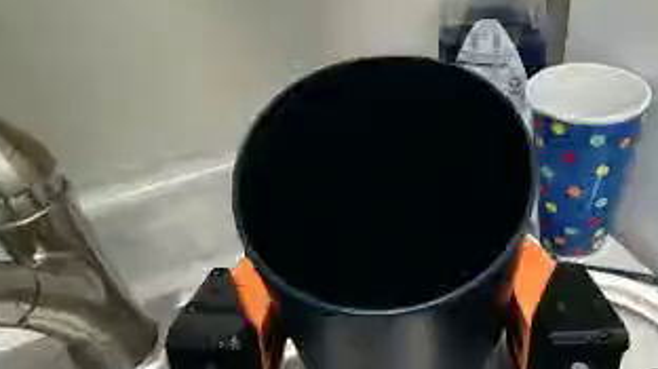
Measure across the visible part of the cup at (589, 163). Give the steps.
True span ~ 15.1 cm
Edge pixels: (589, 64), (589, 251)
Apparent span = 251 - 64 = 187 px
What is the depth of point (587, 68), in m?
0.39
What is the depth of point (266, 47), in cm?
40.6
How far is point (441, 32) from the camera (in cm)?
41.8
